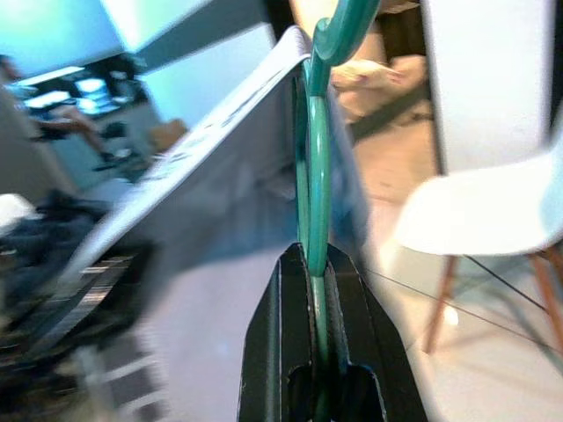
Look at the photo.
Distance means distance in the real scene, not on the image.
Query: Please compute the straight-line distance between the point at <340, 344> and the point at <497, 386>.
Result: Somewhere around 1.033 metres.
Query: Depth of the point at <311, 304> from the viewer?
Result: 0.077 metres or so.
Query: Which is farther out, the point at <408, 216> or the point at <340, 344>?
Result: I think the point at <408, 216>.
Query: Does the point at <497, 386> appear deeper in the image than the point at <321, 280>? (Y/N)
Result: Y
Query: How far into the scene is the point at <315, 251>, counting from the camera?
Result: Roughly 0.082 metres from the viewpoint.
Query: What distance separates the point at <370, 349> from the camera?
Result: Around 0.067 metres.
